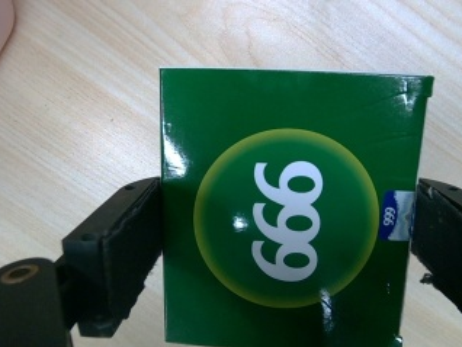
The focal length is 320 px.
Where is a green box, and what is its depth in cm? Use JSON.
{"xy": [292, 144], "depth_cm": 8.3}
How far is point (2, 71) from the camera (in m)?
0.160
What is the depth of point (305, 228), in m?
0.087
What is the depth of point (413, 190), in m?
0.086
